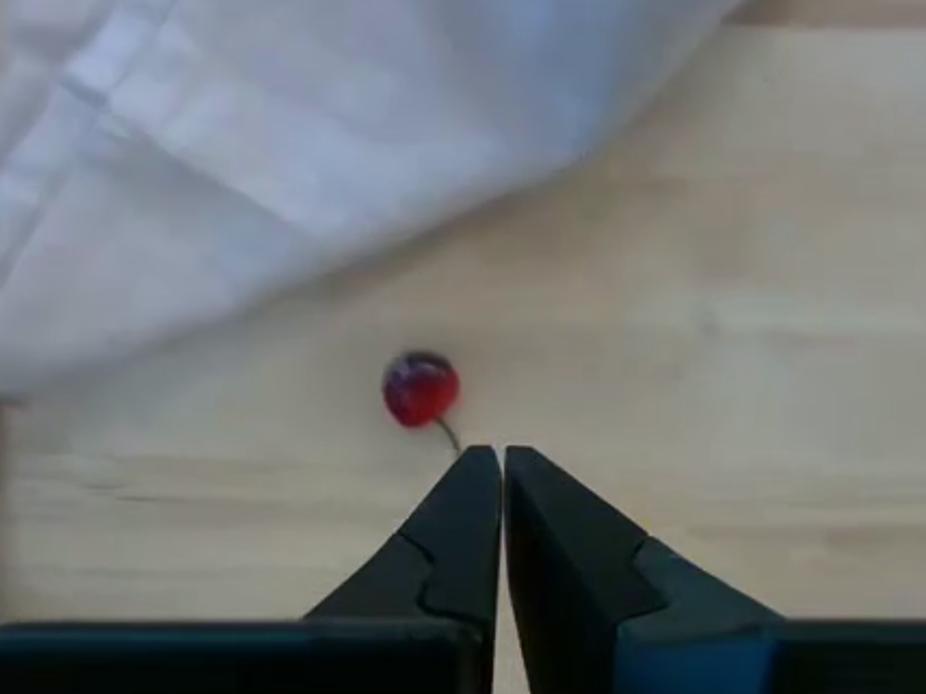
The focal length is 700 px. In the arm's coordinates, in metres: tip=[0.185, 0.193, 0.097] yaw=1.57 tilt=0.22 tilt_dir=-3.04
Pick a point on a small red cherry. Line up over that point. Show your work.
Small red cherry: pixel (420, 388)
Spot straight below the gripper: (491, 375)
Offset right in the image ≈ -0.021 m
Offset up in the image ≈ -0.001 m
Image right, in the arm's axes = (cos(yaw), sin(yaw)) = (cos(1.57), sin(1.57)) = (0.001, 1.000)
Image up, in the arm's axes = (-sin(yaw), cos(yaw)) = (-1.000, 0.001)
Move = offset right · image right + offset up · image up = -0.021 · (0.001, 1.000) + (-0.001) · (-1.000, 0.001) = (0.001, -0.021) m
Target = tip + move = (0.185, 0.193) + (0.001, -0.021) = (0.186, 0.172) m
Distance to move = √(0.001² + (-0.021)²) = 0.021 m
Lined up before moving (within 0.02 m)? 0.021 ≥ 0.02, so no
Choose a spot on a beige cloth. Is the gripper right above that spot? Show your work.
Beige cloth: pixel (249, 141)
Spot straight below the gripper: (491, 375)
Offset right in the image ≈ -0.068 m
Offset up in the image ≈ 0.070 m
Image right, in the arm's axes = (cos(yaw), sin(yaw)) = (cos(1.57), sin(1.57)) = (0.001, 1.000)
Image up, in the arm's axes = (-sin(yaw), cos(yaw)) = (-1.000, 0.001)
Move = offset right · image right + offset up · image up = -0.068 · (0.001, 1.000) + 0.070 · (-1.000, 0.001) = (-0.070, -0.068) m
Target = tip + move = (0.185, 0.193) + (-0.070, -0.068) = (0.115, 0.125) m
Distance to move = √((-0.070)² + (-0.068)²) = 0.098 m
Lined up (within 0.02 m)? 0.098 ≥ 0.02, so no
